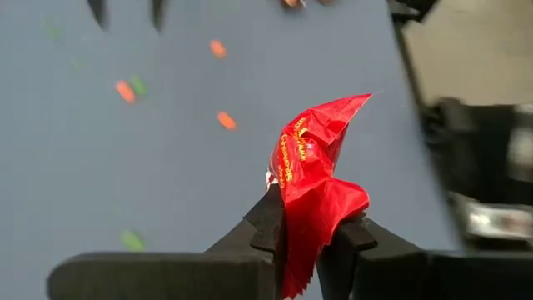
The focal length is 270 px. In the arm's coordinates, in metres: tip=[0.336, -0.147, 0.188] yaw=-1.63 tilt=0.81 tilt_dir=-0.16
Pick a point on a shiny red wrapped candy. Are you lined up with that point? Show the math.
Shiny red wrapped candy: at (312, 180)
Going straight down, the gripper lands at: (293, 199)
Gap right in the picture ≈ 0.000 m
Gap up in the picture ≈ -0.003 m
Picture right, in the arm's axes = (cos(yaw), sin(yaw)) = (cos(-1.63), sin(-1.63)) = (-0.059, -0.998)
Picture up, in the arm's axes = (-sin(yaw), cos(yaw)) = (0.998, -0.059)
Move = gap right · picture right + gap up · picture up = 0.000 · (-0.059, -0.998) + (-0.003) · (0.998, -0.059) = (-0.003, 0.000) m
New position = tip + move = (0.336, -0.147) + (-0.003, 0.000) = (0.333, -0.147) m
Distance to move = √((-0.003)² + 0.000²) = 0.003 m
Lined up (within 0.02 m)? 0.003 < 0.02, so yes
